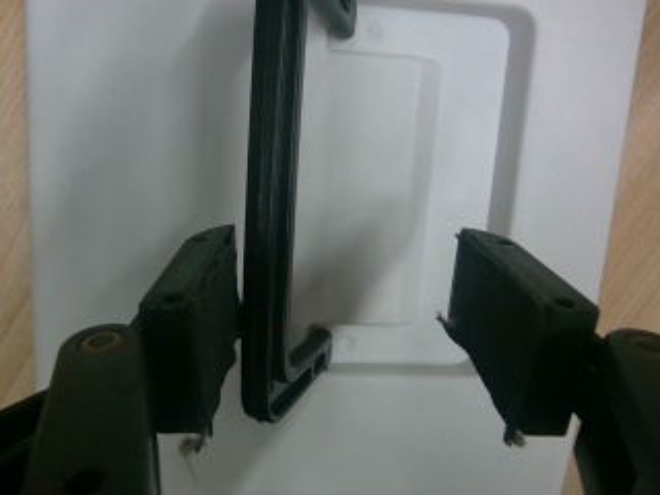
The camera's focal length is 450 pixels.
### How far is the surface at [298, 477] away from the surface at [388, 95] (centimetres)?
roughly 13.7 cm

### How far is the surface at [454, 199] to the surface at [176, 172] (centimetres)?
roughly 9.4 cm

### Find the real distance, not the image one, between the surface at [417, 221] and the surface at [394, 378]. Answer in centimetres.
roughly 5.5 cm

